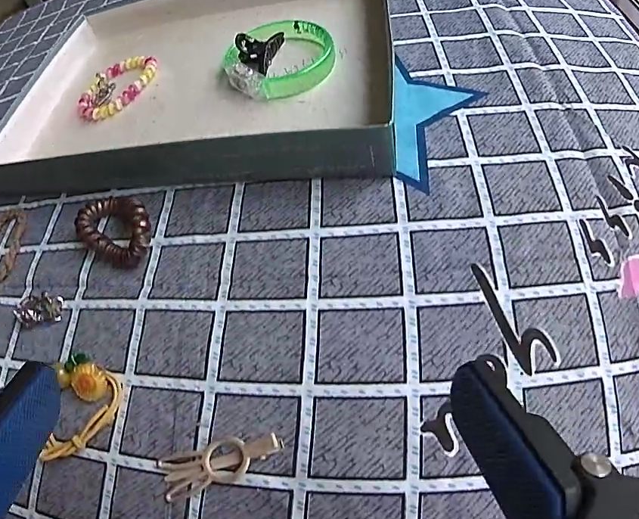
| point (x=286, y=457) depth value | 17.3 cm |
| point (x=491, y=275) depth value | 19.9 cm |
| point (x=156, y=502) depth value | 16.8 cm |
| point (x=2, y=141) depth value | 28.5 cm |
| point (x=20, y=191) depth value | 27.8 cm |
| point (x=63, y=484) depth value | 17.4 cm |
